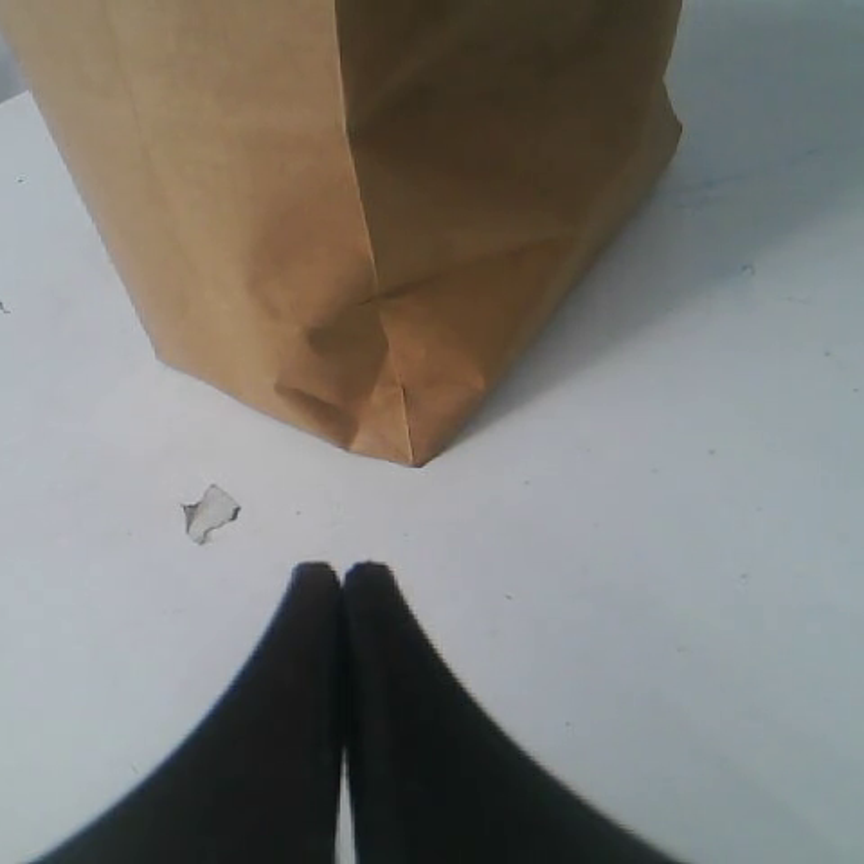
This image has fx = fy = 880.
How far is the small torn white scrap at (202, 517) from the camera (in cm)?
31.0
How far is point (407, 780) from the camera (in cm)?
7.0
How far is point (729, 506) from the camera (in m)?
0.27
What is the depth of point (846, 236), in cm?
34.0
